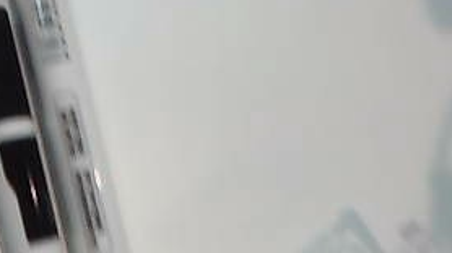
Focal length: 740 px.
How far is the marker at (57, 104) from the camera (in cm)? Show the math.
Physical span ~ 1.6 cm
Edge pixels: (33, 111), (90, 97)
Span in pixels = sqrt((90 - 33)**2 + (111 - 97)**2) = 59 px
Distance = focal length * physical span / span in pixels = 740 * 1.6 / 59 = 20.1 cm
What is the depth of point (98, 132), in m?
0.205
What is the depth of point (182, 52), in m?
0.222
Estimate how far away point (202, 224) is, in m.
0.216
